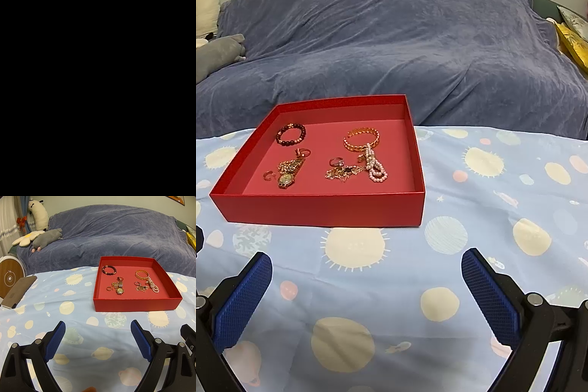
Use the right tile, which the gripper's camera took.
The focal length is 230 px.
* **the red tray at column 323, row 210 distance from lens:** 223 mm.
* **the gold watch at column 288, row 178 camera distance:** 291 mm.
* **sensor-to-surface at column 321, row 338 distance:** 162 mm.
